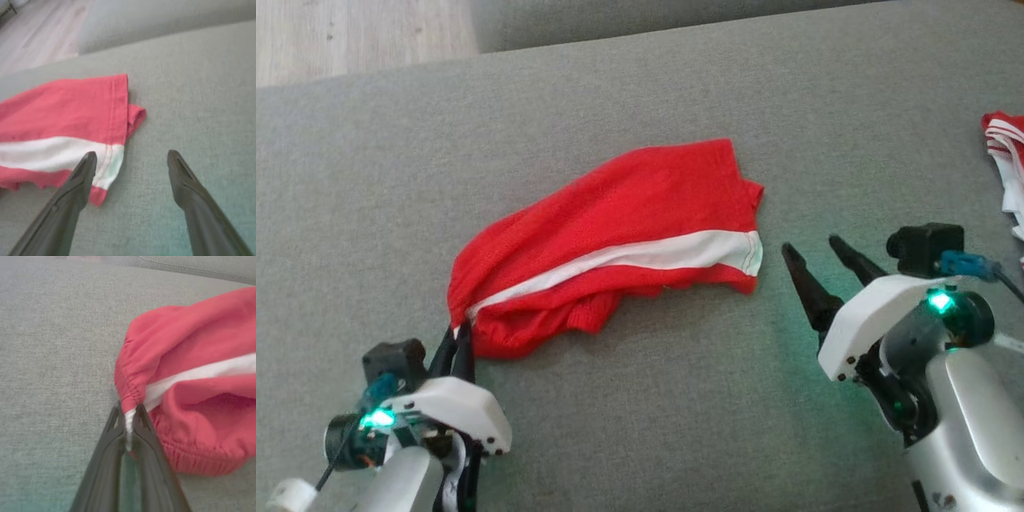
Operator: camera to the garment at (43, 135) distance pls
Robot: About 16.8 cm
Operator: Looking at this photo, what's the depth of the surface at (53, 122)?
Robot: About 17.5 cm
Operator: distance from camera to the surface at (188, 66)?
Robot: About 23.8 cm
